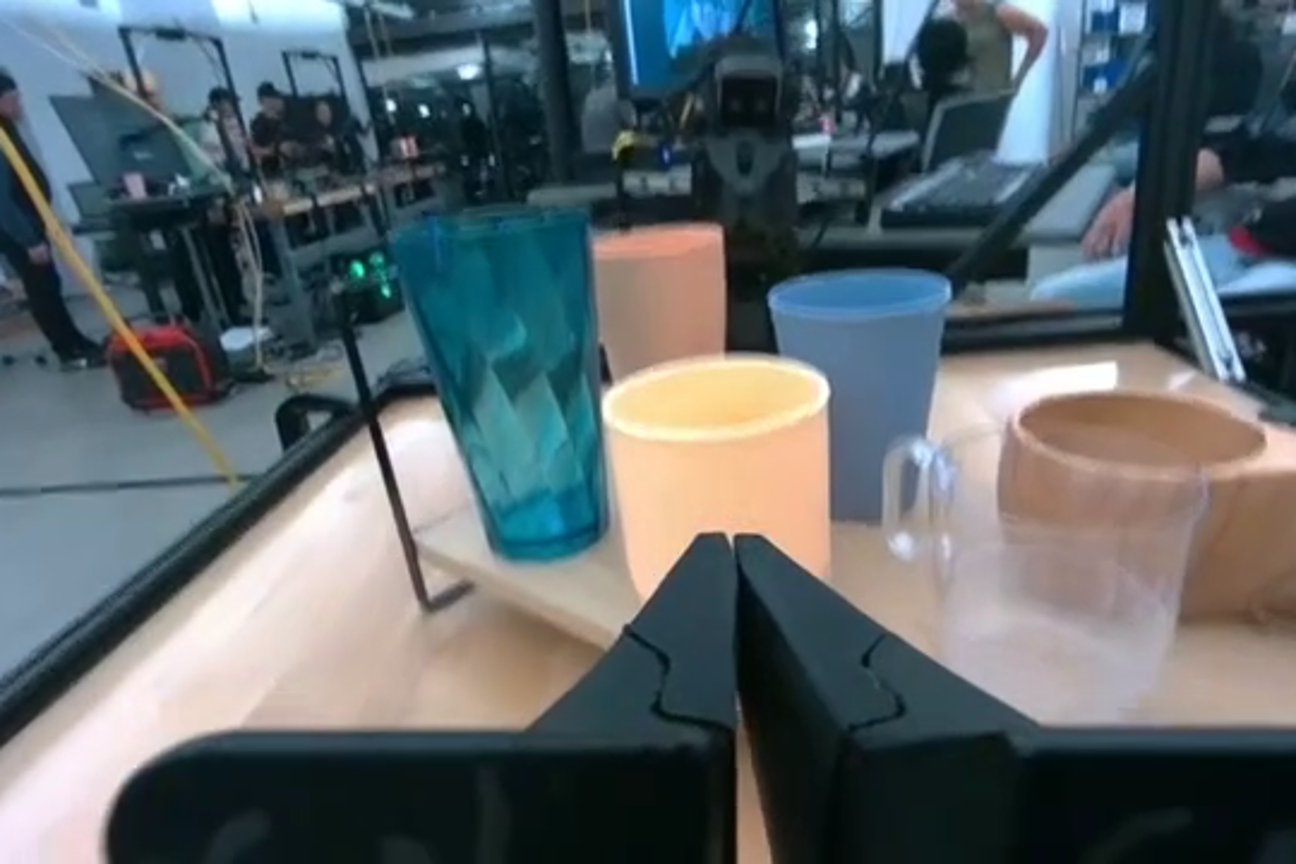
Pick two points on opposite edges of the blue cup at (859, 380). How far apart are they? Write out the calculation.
True span ≈ 12.3 cm
Endpoints: (859, 272), (859, 519)
Span in pixels = 519 - 272 = 247 px
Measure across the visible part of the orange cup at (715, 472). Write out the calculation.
True span ≈ 7.7 cm
Endpoints: (616, 485), (826, 459)
Span in pixels = √((826 - 616)² + (485 - 459)²) = 212 px
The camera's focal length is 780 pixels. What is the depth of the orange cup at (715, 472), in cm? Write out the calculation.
Depth = focal length × true span / span in pixels = 780 × 7.7 / 212 = 28.3 cm
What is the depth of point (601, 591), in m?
0.341
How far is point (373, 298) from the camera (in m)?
4.982
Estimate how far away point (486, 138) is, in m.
4.521
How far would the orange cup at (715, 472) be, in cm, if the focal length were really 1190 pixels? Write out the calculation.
Depth = focal length × true span / span in pixels = 1190 × 7.7 / 212 = 43.2 cm
